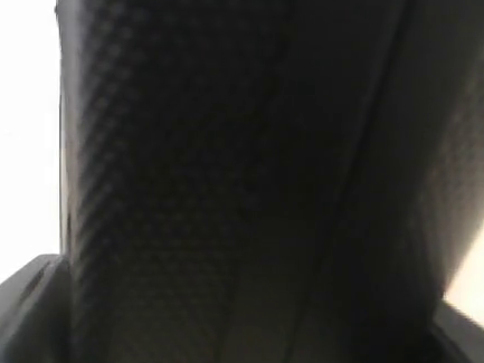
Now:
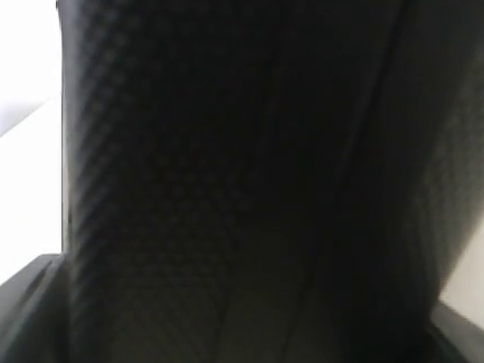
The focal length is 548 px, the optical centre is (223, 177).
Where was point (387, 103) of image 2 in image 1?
moved
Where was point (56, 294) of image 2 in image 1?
on the gripper
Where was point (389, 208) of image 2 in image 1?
moved
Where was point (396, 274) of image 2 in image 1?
on the gripper
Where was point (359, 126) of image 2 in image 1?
moved
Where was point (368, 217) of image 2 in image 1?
moved
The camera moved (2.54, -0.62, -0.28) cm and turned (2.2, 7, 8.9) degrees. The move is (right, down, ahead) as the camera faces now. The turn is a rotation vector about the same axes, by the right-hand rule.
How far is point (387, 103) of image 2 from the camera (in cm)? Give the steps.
Match in image 1: it moved, so can't triangulate
Depth by eye: about 6.8 cm
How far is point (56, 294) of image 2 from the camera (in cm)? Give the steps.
Match in image 1: it moves with the camera, so can't triangulate
Depth by eye: about 10.1 cm
